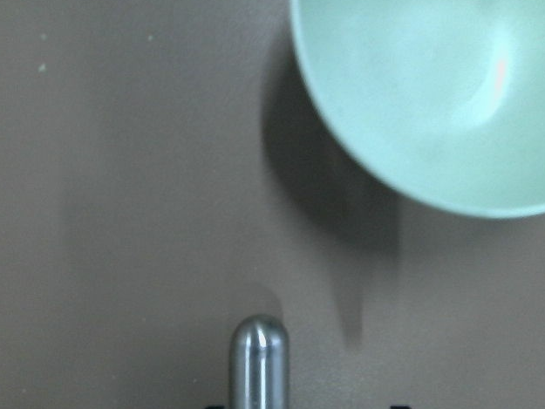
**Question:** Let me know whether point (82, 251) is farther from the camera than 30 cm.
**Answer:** No.

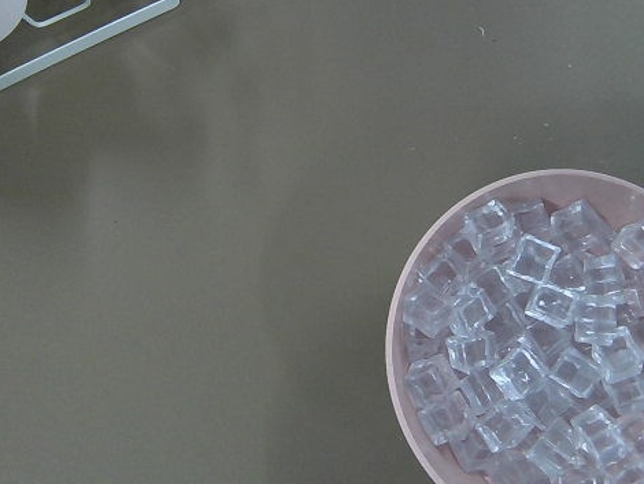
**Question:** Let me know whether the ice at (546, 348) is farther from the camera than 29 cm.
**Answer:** Yes.

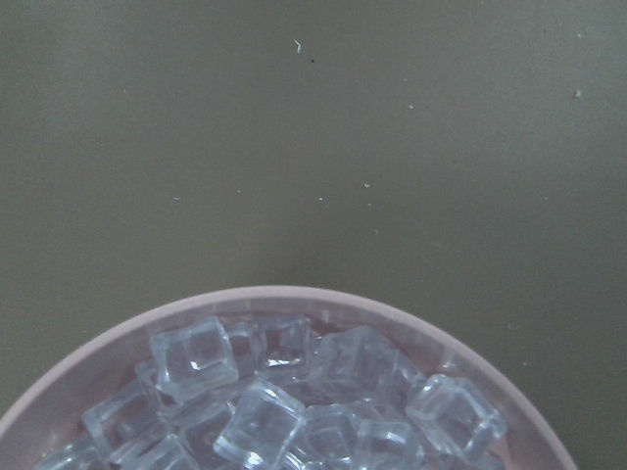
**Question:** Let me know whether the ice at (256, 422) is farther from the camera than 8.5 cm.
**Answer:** Yes.

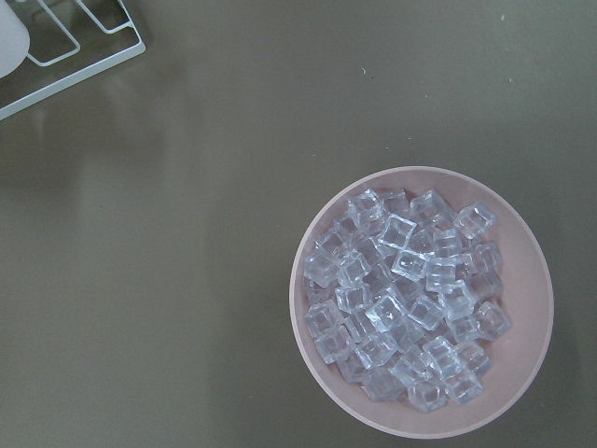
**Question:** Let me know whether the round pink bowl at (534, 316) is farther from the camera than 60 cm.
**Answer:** No.

